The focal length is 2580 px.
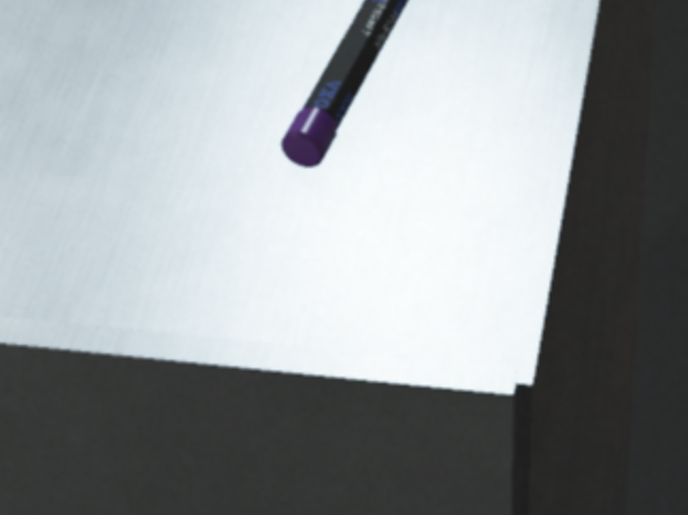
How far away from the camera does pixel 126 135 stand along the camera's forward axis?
602mm

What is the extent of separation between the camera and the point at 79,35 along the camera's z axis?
0.631m

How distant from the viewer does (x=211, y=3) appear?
639 millimetres

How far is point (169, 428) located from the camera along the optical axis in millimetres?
560

